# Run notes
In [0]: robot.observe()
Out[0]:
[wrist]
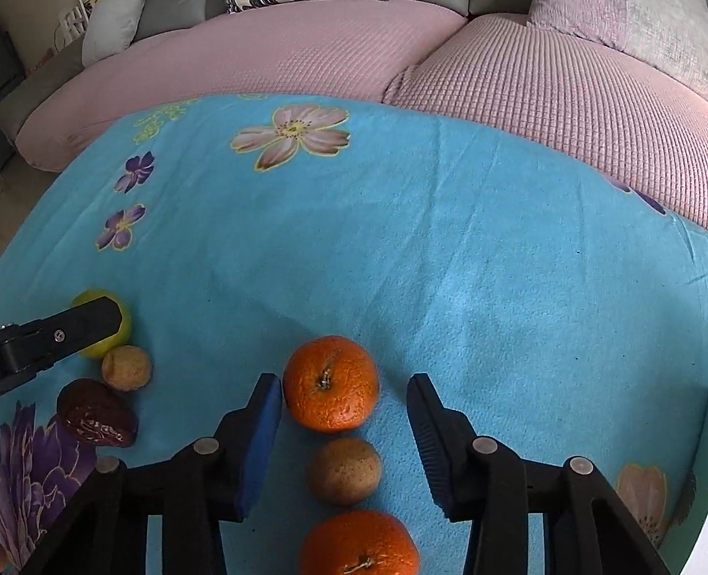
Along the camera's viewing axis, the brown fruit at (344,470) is 9.9 cm out.
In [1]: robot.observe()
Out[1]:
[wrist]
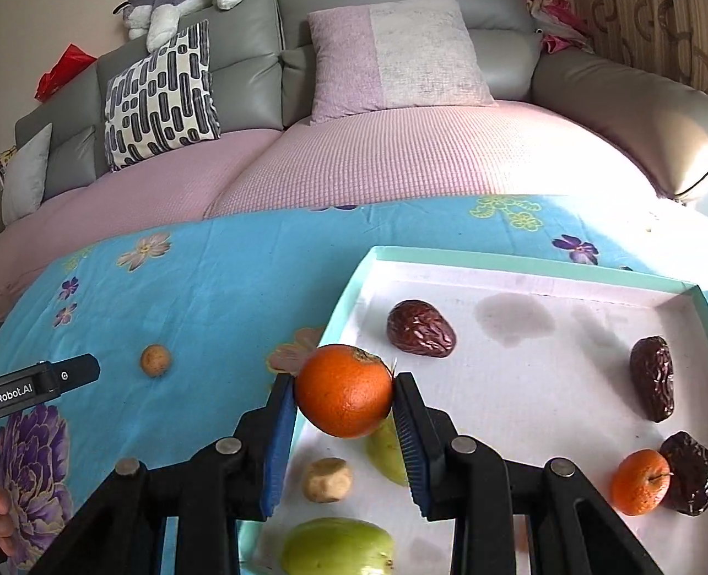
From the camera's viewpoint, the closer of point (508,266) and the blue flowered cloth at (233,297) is point (508,266).
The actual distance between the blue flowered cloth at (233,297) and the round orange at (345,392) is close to 21.4 cm.
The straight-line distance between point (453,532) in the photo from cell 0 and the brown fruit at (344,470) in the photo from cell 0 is 5.0 cm.
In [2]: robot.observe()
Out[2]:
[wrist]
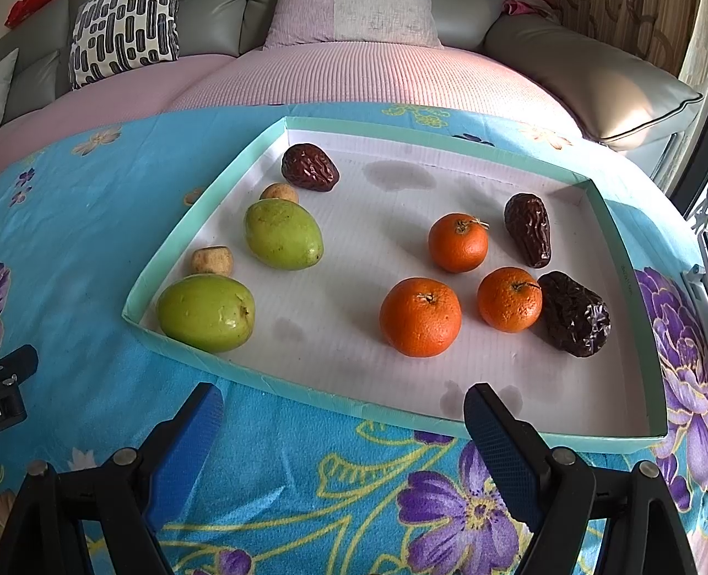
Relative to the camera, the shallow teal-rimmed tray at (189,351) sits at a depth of 13.7 cm.
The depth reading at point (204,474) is 12.4 cm.
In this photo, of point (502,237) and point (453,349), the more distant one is point (502,237).
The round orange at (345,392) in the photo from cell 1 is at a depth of 10.4 cm.
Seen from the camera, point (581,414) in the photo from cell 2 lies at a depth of 14.5 cm.
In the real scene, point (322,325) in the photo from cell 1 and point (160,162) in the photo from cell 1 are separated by 71.1 cm, point to point.
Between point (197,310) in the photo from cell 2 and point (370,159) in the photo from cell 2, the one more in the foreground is point (197,310) in the photo from cell 2.
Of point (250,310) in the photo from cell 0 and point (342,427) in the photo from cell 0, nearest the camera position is point (342,427) in the photo from cell 0.
